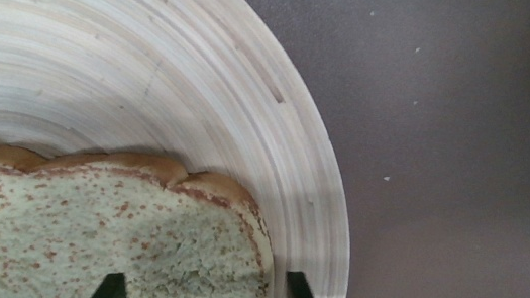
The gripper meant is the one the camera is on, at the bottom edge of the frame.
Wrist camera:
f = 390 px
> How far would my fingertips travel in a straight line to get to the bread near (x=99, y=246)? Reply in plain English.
0.048 meters.
